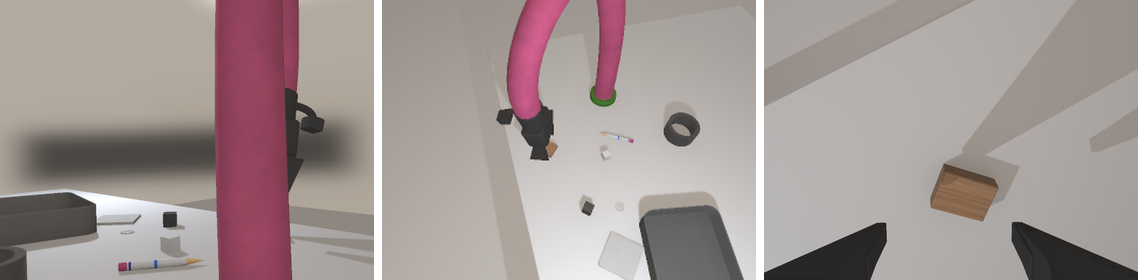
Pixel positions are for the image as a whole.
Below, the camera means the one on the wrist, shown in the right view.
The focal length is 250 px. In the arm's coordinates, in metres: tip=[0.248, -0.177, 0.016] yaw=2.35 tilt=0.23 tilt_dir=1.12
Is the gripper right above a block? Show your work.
Block: at (963, 192)
Going straight down, the gripper lands at: (945, 201)
Error right in the image ≈ 0.012 m
Error up in the image ≈ 0.006 m
Image right, in the arm's axes = (cos(yaw), sin(yaw)) = (cos(2.35), sin(2.35)) = (-0.703, 0.711)
Image up, in the arm's axes = (-sin(yaw), cos(yaw)) = (-0.711, -0.703)
Move = error right × image right + error up × image up = 0.012 × (-0.703, 0.711) + 0.006 × (-0.711, -0.703) = (-0.013, 0.004) m
New position = tip + move = (0.248, -0.177) + (-0.013, 0.004) = (0.235, -0.173) m
Length of the move = √((-0.013)² + 0.004²) = 0.014 m
Lined up (within 0.02 m)? 0.014 < 0.02, so yes
